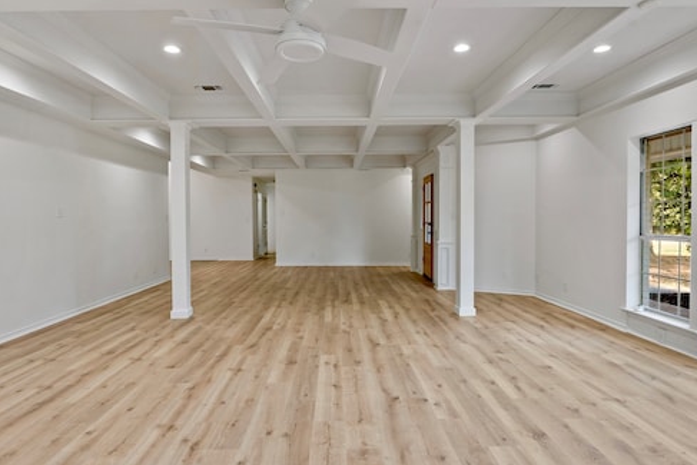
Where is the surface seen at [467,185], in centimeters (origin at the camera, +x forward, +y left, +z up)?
(499, -163, 65)

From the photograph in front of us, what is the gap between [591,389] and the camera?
284cm

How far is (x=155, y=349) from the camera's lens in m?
3.66

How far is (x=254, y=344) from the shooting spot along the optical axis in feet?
12.6

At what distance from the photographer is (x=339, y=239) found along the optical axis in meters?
9.99

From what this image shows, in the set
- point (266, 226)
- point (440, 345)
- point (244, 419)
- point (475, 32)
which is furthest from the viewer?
point (266, 226)

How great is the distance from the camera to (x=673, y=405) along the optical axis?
2.60 m

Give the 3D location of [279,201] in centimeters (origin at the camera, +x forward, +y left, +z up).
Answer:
(996, 192, 88)

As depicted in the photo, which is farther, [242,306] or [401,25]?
[242,306]

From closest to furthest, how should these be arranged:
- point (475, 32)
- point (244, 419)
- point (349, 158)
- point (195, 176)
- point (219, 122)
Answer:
point (244, 419) < point (475, 32) < point (219, 122) < point (349, 158) < point (195, 176)

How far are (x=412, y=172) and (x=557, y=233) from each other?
4054 millimetres

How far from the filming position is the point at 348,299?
19.4ft

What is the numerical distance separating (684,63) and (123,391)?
554 centimetres

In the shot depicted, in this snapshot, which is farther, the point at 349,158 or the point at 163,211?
the point at 349,158

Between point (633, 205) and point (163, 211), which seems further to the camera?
point (163, 211)

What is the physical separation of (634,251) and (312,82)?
13.9 ft

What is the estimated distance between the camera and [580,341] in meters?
3.93

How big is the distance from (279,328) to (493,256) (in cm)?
391

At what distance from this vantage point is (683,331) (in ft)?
11.7

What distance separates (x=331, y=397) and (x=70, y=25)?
3.73 metres

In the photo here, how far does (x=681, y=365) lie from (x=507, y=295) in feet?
9.39

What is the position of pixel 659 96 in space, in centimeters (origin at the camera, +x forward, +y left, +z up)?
(375, -319, 141)

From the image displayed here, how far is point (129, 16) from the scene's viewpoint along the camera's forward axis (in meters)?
2.85
